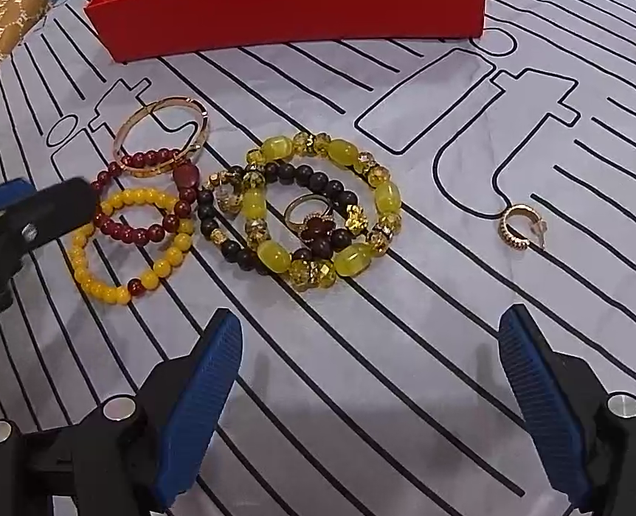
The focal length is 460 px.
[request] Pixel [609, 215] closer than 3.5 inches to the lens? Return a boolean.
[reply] false
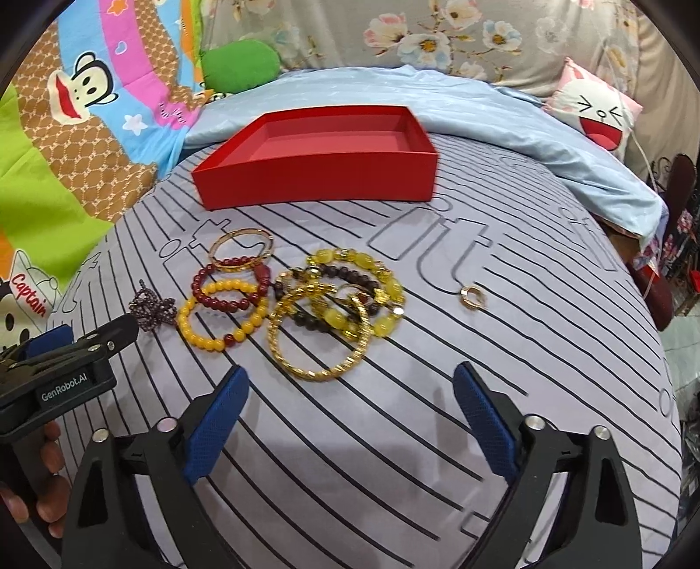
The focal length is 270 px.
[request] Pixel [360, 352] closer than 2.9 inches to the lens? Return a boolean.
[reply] false
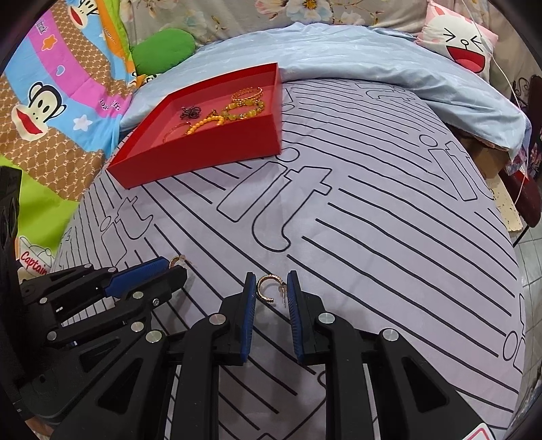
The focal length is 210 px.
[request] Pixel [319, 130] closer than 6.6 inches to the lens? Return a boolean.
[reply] false
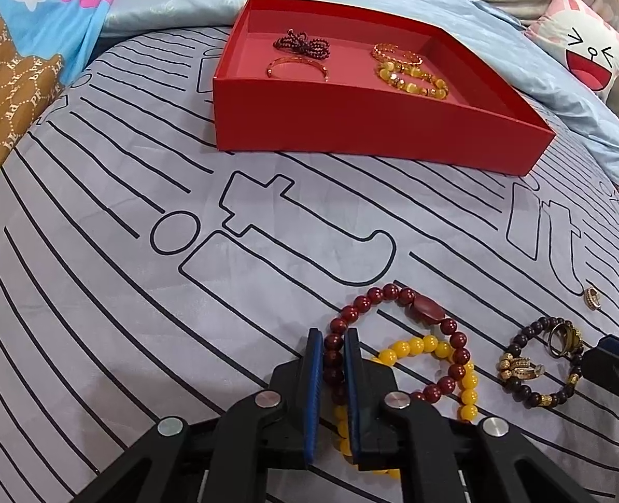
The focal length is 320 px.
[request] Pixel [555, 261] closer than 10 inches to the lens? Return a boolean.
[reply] true
